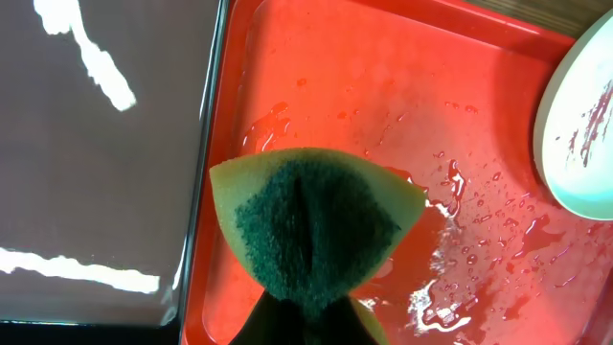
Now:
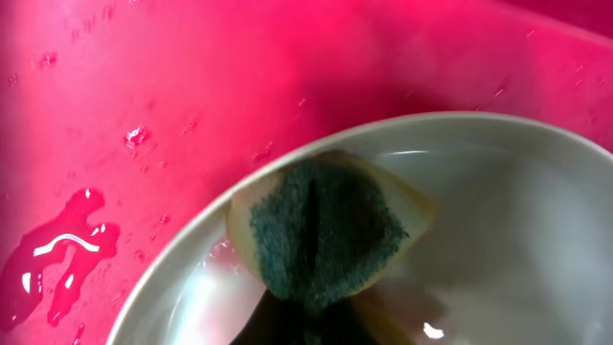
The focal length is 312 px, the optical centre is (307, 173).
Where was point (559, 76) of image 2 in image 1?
[467, 59]
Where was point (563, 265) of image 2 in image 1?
[481, 150]
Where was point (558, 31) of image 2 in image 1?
[464, 40]
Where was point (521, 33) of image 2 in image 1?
[449, 41]
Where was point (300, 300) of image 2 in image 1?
on the gripper
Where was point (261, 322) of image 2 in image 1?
on the gripper
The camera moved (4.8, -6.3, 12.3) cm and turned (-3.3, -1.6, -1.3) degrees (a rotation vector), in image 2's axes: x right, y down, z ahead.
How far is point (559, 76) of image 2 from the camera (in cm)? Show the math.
Same point in image 1: (467, 59)
Lens distortion: small
With the camera's turn undone = (467, 59) rotated by (3.3, 1.6, 1.3) degrees = (485, 40)
Disparity in x = 485 − 559 = -74 px
Pixels from centre = 485 − 307 = 178 px
Depth = (focal length × move right − pixels from centre × move ahead) ÷ disparity = (312 × 4.8 − 178 × 12.3) ÷ (-74) = (1497.6 − 2189.4) ÷ (-74) = -691.8 ÷ (-74) = 9.3 cm
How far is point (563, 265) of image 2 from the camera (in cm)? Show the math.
Same point in image 1: (481, 150)
Lens distortion: small
With the camera's turn undone = (481, 150) rotated by (3.3, 1.6, 1.3) degrees = (494, 135)
Disparity in y = 135 − 265 = -130 px
Pixels from centre = 135 − 173 = -38 px
Depth = (focal length × move down − pixels from centre × move ahead) ÷ disparity = (312 × (-6.3) − (-38) × 12.3) ÷ (-130) = (-1965.6 − (-467.4)) ÷ (-130) = -1498.2 ÷ (-130) = 11.5 cm
